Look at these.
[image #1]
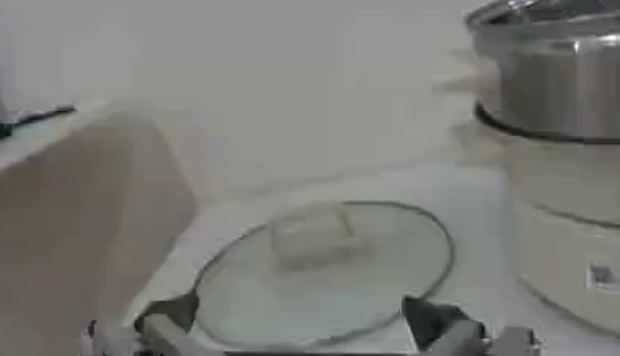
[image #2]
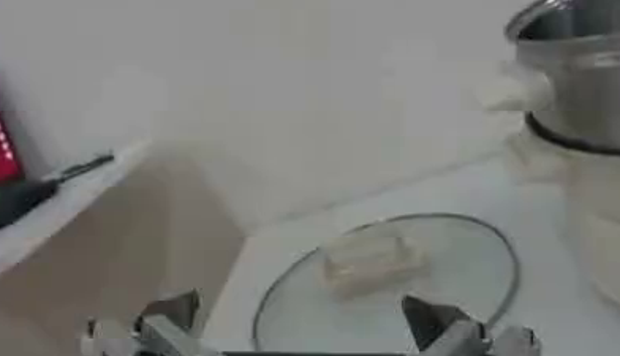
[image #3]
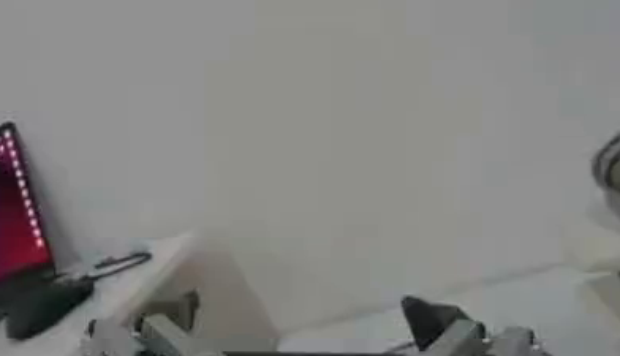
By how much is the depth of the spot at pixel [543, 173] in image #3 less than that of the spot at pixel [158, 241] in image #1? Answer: 197 millimetres
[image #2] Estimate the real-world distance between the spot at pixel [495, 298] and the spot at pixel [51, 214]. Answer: approximately 457 millimetres
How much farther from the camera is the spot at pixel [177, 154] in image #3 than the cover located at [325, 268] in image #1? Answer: 219 millimetres
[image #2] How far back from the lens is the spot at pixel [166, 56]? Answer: approximately 766 millimetres
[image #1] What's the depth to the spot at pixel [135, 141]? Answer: approximately 828 millimetres
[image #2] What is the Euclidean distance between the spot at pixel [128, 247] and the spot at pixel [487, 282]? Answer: approximately 632 millimetres
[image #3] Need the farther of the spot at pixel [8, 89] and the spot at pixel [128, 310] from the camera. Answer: the spot at pixel [8, 89]
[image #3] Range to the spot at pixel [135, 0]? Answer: approximately 727 millimetres
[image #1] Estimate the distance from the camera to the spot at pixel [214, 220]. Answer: approximately 772 millimetres
